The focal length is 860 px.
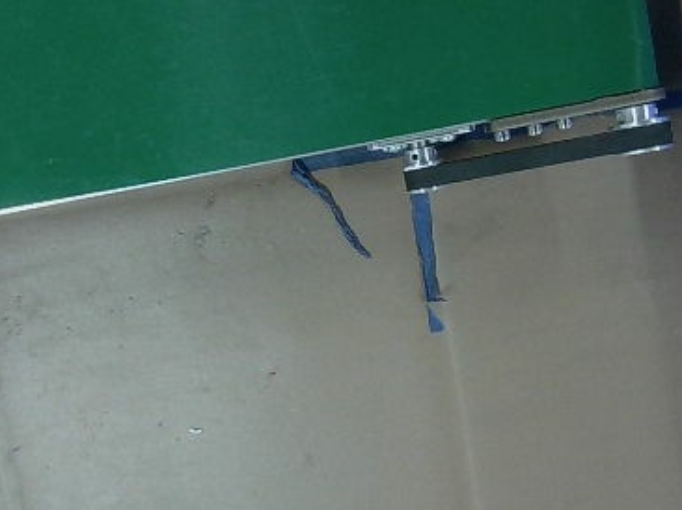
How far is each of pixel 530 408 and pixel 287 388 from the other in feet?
0.44

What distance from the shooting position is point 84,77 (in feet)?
1.29

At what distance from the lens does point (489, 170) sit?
1.322 feet

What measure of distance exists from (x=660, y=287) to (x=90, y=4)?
1.047ft

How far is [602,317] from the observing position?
1.508ft

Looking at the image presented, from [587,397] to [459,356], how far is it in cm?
7.4

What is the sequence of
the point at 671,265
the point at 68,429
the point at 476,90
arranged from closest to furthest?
the point at 476,90, the point at 671,265, the point at 68,429

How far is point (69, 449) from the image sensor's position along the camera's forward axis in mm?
485

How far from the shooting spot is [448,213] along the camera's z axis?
0.46 metres

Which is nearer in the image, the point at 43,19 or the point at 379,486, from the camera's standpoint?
the point at 43,19

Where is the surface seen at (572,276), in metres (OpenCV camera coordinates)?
(0.125, 0.012, 0.458)

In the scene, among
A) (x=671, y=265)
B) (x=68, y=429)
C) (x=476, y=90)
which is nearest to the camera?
(x=476, y=90)

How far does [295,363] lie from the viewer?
0.47m

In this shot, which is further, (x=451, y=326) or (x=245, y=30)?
(x=451, y=326)

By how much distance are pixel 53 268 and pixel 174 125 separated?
133 millimetres

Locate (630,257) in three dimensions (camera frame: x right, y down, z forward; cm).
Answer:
(15.6, 0.2, 45.5)

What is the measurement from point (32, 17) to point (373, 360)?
239mm

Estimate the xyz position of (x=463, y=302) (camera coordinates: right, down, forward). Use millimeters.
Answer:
(66, 26, 463)

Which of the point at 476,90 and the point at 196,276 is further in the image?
the point at 196,276

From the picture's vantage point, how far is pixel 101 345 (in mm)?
477

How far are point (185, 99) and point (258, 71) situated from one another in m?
0.04

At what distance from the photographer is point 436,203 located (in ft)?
1.50

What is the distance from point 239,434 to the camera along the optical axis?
479mm
